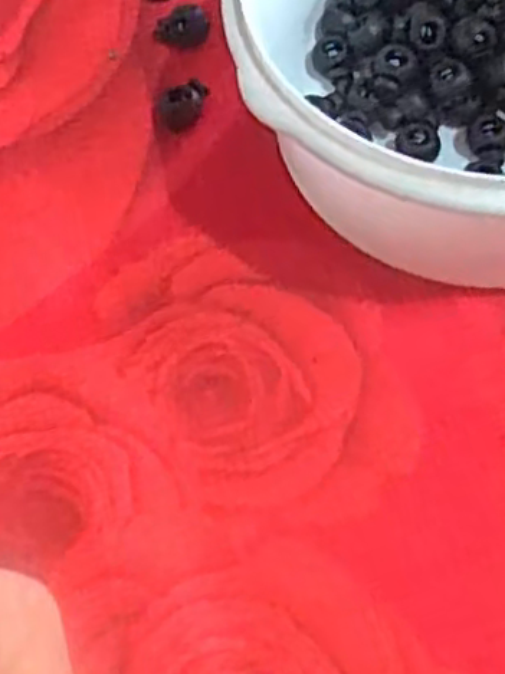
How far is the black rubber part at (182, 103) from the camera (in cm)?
34.1
